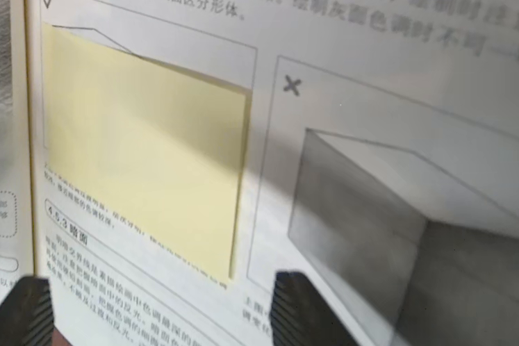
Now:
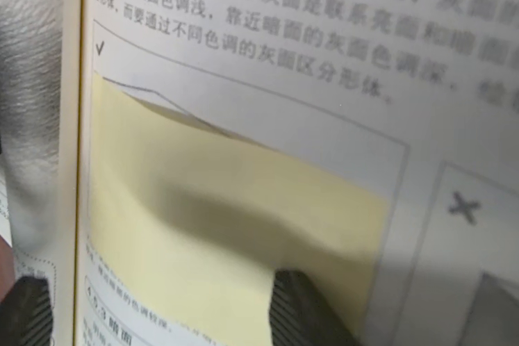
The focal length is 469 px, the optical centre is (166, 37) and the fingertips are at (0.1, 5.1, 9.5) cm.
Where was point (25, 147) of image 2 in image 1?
out of view
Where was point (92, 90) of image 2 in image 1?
[41, 37]
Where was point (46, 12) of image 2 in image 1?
out of view
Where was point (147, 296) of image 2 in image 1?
[99, 197]
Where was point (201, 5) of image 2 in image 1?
out of view
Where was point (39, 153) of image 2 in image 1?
out of view
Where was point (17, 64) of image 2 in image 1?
out of view
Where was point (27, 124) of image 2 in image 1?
out of view
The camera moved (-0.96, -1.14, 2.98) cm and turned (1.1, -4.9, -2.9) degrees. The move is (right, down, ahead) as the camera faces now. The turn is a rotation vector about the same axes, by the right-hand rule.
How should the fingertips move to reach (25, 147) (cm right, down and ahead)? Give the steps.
In image 1: out of view, so can't triangulate
Depth ~ 14.4 cm
Right of the camera ~ -4.3 cm
Down from the camera ~ 3.2 cm
Offset = (right, down, depth) - fingertips = (-4.3, 3.2, 14.4) - (0.1, 5.1, 9.5) = (-4.4, -1.9, 4.9) cm
Is that point where the fingertips would close? no
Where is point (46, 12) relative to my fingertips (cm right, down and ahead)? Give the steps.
In image 1: out of view, so can't triangulate
Depth ~ 12.8 cm
Right of the camera = (x - centre x) * depth / focal length = (46 - 166) * 12.8 / 469 = -3.3 cm
Down from the camera = (y - centre y) * depth / focal length = (12 - 37) * 12.8 / 469 = -0.7 cm
Offset = (right, down, depth) - fingertips = (-3.3, -0.7, 12.8) - (0.1, 5.1, 9.5) = (-3.4, -5.8, 3.3) cm
Is that point where the fingertips would close? no
